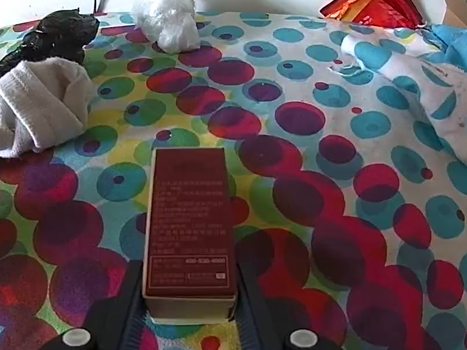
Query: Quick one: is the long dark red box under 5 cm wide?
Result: Yes.
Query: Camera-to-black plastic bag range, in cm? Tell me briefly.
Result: 19.8 cm, roughly.
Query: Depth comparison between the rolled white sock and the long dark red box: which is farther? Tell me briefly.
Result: I'd go with the rolled white sock.
